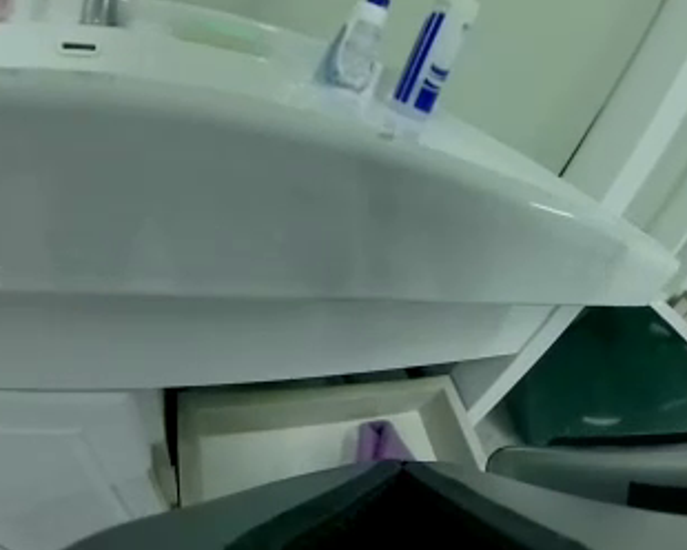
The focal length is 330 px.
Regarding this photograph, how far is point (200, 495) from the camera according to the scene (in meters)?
0.188

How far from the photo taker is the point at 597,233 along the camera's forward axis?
0.395 feet

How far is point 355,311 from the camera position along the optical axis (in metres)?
0.163

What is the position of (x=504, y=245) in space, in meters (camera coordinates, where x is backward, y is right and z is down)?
(-0.105, 0.054, -0.011)

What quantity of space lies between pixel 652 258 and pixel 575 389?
79.1 cm

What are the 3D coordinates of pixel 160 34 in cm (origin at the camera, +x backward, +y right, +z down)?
(-32.7, -21.7, -27.5)

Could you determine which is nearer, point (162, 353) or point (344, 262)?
point (344, 262)

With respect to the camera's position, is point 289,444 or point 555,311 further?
point 289,444

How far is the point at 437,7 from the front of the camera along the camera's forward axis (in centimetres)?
35.8

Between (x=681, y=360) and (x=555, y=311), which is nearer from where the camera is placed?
(x=555, y=311)

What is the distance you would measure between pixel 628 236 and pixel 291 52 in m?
0.456

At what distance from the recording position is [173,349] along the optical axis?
0.141 m

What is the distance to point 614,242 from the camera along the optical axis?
0.130 meters

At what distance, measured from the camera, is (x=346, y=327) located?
0.168 metres

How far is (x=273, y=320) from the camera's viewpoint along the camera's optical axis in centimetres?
14.8

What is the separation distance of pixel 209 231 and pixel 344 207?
0.031 meters

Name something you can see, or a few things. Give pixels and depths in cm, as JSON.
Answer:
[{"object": "drawer", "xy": [269, 433], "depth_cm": 28.0}]

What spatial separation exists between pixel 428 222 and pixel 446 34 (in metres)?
0.417
